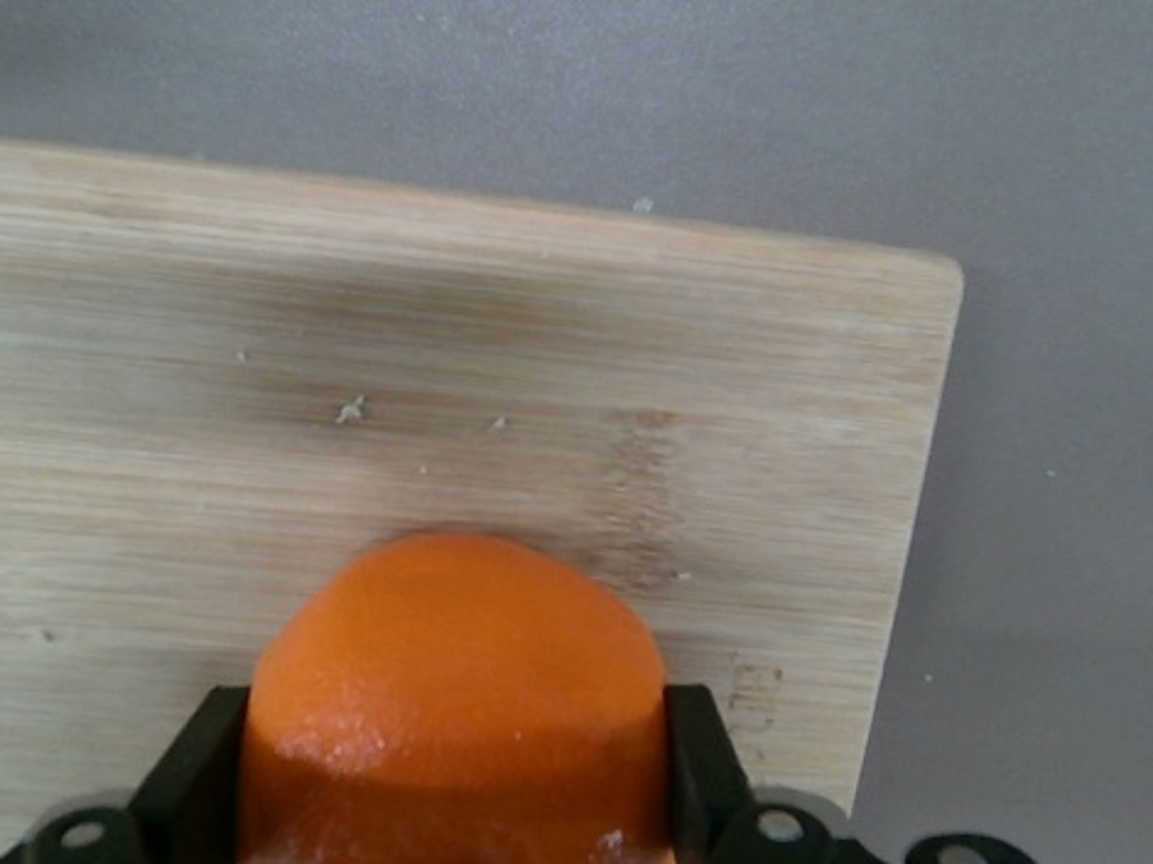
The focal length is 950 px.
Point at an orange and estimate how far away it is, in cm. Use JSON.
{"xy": [457, 737], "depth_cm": 12.8}
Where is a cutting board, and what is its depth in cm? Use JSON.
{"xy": [72, 411], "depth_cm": 16.9}
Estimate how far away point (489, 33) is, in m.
0.175
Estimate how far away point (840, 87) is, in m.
0.182
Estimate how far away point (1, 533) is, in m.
0.172
